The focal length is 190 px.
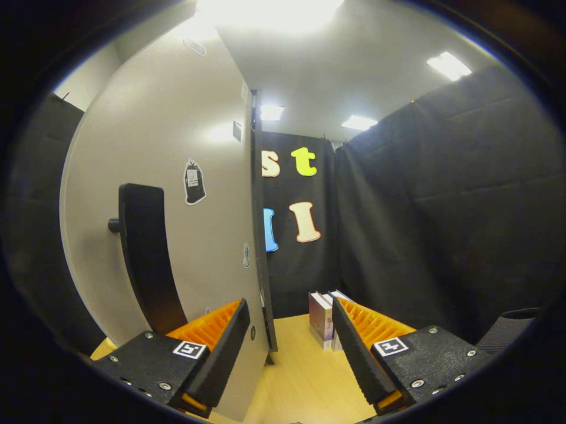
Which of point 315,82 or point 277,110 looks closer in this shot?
point 315,82

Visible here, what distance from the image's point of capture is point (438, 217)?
614 millimetres

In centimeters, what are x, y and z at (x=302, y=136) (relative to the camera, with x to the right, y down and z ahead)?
(15.7, -71.8, 149.0)

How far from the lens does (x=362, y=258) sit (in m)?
1.045

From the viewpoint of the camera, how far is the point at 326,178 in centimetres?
143.5

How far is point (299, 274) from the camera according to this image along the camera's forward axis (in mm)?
1202

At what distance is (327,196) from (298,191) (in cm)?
22.4

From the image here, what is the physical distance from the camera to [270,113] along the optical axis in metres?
2.900

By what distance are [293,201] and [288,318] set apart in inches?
34.01

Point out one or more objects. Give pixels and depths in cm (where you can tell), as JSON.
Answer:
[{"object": "cabinet door", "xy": [170, 176]}, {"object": "black curved handle", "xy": [146, 259]}, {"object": "wooden tabletop", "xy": [299, 377]}, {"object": "small box", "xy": [321, 317], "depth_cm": 51.3}, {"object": "small tag", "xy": [193, 182]}, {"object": "black cloth wall", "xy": [441, 224], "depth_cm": 59.7}]

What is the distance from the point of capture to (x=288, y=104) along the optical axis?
265.4 centimetres

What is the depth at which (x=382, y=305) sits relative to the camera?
2.799ft

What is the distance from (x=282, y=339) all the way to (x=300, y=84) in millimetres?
3059

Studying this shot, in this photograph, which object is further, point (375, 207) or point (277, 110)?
point (277, 110)

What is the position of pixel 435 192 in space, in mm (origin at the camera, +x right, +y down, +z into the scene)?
(634, -101, 622)

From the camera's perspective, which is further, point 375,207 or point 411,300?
point 375,207

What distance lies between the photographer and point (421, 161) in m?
0.675

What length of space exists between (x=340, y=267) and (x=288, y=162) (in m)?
0.941
